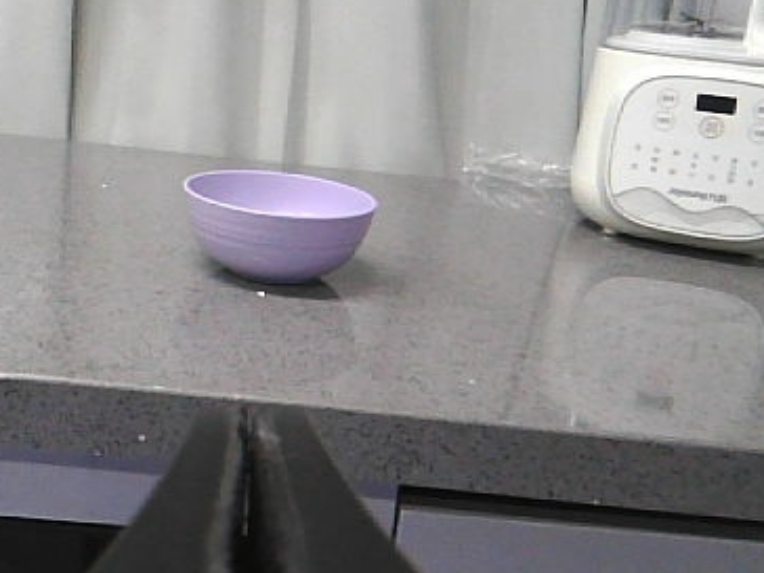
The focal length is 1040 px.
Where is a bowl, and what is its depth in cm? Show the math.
Location: (276, 225)
Endpoints: (192, 226), (368, 226)
Apparent size = 368 - 192 = 176 px
Physical size ≈ 11.7 cm
Distance = focal length * physical size / apparent size = 1040 * 11.7 / 176 = 69.1 cm
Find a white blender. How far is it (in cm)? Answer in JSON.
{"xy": [712, 89], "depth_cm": 86.1}
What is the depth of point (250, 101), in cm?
114.4
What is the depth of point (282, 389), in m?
0.535
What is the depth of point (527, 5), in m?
1.125
